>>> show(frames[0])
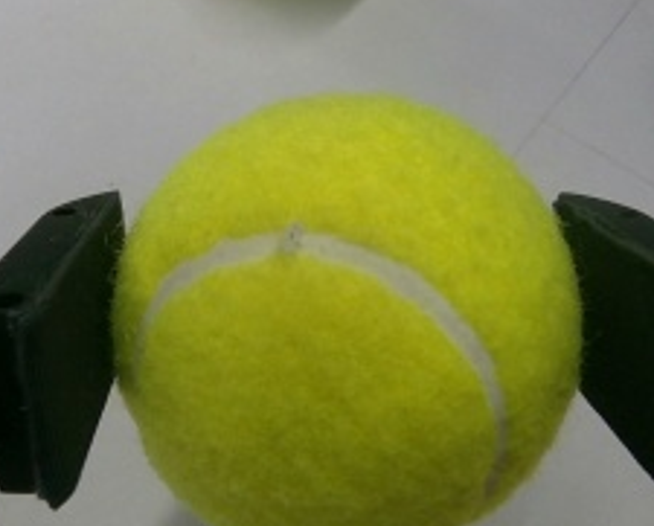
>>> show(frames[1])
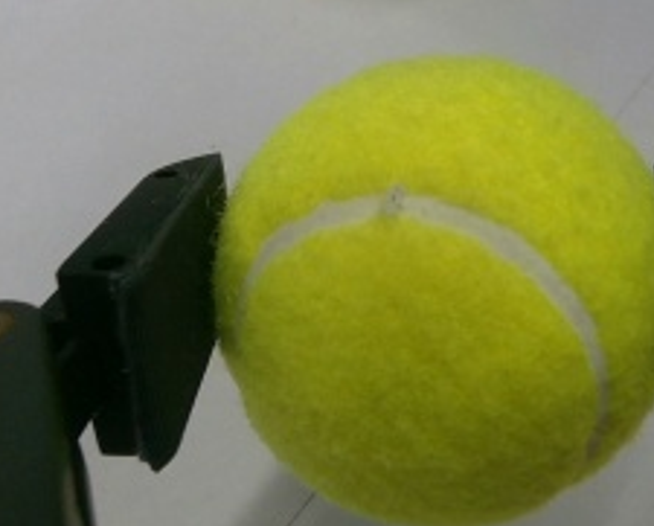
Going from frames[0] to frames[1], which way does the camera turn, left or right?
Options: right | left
left

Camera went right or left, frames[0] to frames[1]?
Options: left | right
left

